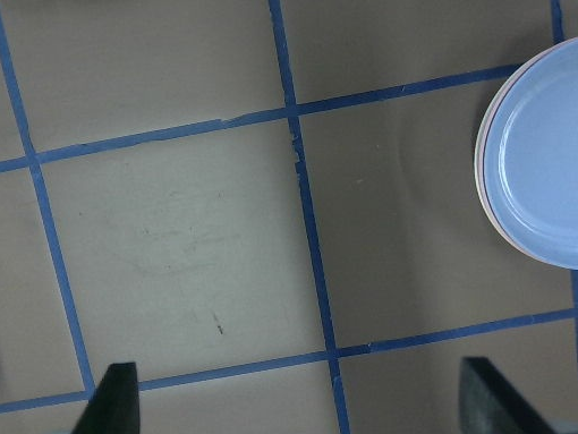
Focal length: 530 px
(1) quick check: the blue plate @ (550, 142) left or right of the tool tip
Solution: Right
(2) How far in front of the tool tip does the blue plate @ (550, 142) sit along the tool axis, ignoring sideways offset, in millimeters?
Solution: About 319 millimeters
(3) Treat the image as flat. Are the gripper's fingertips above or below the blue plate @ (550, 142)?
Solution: Below
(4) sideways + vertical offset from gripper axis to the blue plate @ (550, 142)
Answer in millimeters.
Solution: Right by 249 millimeters; up by 59 millimeters
